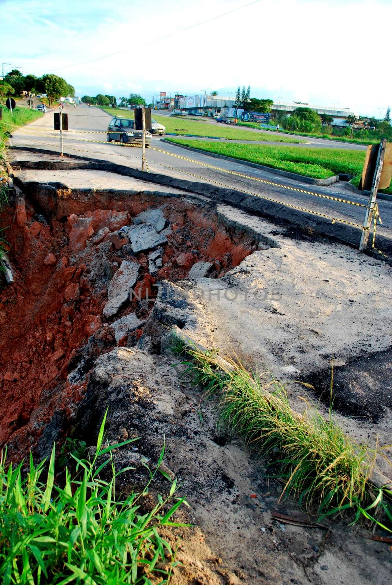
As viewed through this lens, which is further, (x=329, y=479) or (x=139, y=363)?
(x=139, y=363)

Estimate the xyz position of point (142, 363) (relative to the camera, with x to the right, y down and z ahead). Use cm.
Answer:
(-52, 69, 402)

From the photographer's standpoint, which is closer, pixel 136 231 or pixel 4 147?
pixel 136 231

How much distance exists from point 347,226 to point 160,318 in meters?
5.38

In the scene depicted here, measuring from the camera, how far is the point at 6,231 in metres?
10.2

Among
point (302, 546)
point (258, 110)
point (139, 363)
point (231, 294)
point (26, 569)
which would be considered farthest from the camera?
point (258, 110)

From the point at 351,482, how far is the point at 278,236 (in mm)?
5848

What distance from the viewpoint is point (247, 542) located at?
233 centimetres

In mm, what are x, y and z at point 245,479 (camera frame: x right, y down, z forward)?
(333, 1250, 2775)

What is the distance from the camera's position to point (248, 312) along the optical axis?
17.3ft

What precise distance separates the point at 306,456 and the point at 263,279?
12.0ft

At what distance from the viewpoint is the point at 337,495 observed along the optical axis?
2529mm

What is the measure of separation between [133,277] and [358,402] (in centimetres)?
538

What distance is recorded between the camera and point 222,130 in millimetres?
40438

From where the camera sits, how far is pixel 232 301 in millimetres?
5512

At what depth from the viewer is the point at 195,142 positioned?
24500 millimetres

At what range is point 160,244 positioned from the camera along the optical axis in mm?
9000

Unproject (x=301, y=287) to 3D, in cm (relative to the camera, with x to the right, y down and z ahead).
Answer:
(153, -7, 600)

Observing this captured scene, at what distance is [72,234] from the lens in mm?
10055

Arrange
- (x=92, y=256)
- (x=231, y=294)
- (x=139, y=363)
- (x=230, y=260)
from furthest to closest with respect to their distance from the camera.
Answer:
(x=92, y=256), (x=230, y=260), (x=231, y=294), (x=139, y=363)

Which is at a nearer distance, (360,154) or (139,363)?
(139,363)

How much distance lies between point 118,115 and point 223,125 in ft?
42.5

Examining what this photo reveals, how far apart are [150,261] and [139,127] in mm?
5726
